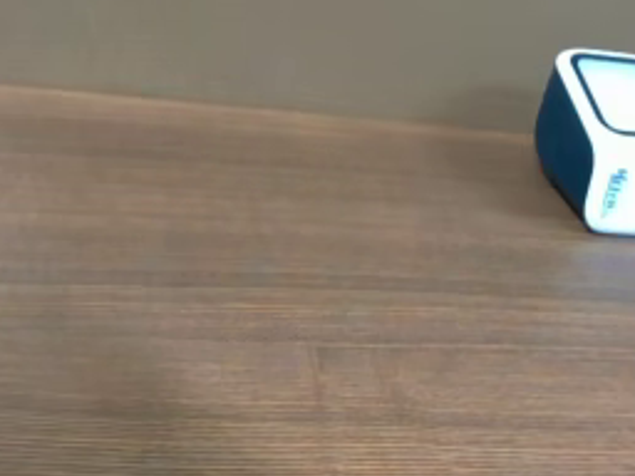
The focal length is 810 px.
How far is the spot at (184,204) from me, looking through this camera in cm? Just the number.
Answer: 48.8
Of the two, the spot at (241,102) and the desk seen at (251,353), which one is farther back?
Answer: spot at (241,102)
From where this photo was taken, how far away is the spot at (532,16) in cm? Just the number.
Answer: 61.1
Given the spot at (390,40) and the spot at (494,306), return the one farther from the camera.
Answer: spot at (390,40)
Estimate depth: the spot at (435,88). Answer in cm. Just the number.
Answer: 63.8
How far off is the spot at (155,221) from whoever took this picture in cm? Just the number.
Answer: 46.7
